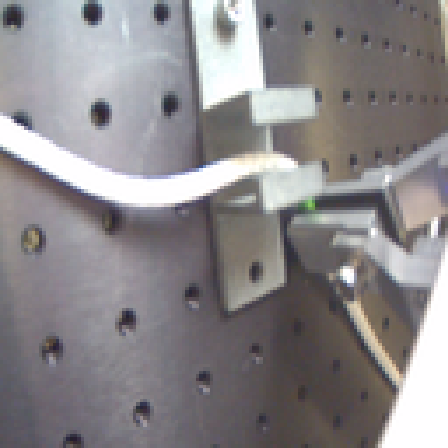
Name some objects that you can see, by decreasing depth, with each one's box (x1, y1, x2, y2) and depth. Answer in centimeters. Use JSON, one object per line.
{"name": "white cable", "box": [343, 301, 402, 388], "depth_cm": 18.7}
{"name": "metal bracket", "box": [189, 0, 322, 312], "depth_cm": 10.8}
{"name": "white cable", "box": [0, 116, 298, 206], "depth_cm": 10.1}

